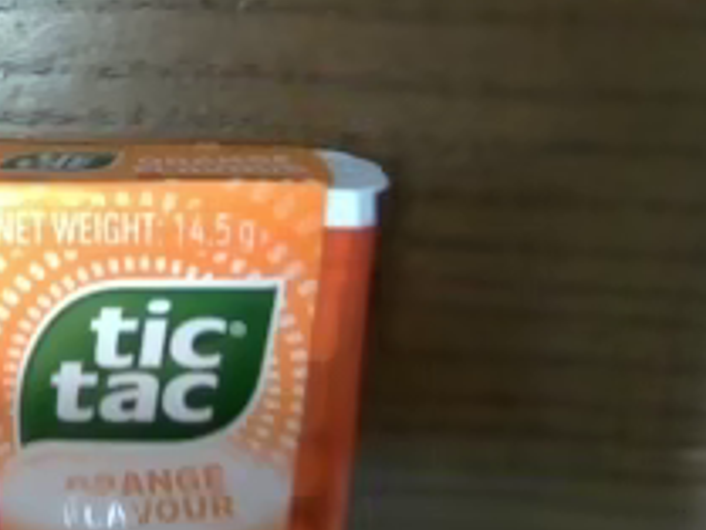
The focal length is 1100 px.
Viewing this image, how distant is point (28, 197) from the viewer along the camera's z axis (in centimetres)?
8.2

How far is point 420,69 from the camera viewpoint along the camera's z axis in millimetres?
100

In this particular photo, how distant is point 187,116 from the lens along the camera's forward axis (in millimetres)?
98

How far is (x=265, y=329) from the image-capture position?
3.49 inches

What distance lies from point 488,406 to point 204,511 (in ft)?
0.107

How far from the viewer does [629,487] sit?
0.384 feet

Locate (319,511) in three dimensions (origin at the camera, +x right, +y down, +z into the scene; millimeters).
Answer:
(-3, 21, 95)

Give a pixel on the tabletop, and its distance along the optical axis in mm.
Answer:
(609, 35), 102 mm

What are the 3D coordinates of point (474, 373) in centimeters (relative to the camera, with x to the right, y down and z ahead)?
(1.1, 1.0, 11.0)

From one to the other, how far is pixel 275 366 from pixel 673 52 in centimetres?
4.6

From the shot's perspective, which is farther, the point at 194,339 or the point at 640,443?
the point at 640,443

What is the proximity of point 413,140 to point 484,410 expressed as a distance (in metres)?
0.028

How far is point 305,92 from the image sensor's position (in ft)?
0.324

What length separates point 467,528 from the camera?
0.115 m

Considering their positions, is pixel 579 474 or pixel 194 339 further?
pixel 579 474

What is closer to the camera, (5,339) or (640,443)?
(5,339)

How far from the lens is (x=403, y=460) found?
112 mm

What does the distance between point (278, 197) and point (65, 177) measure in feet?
0.056
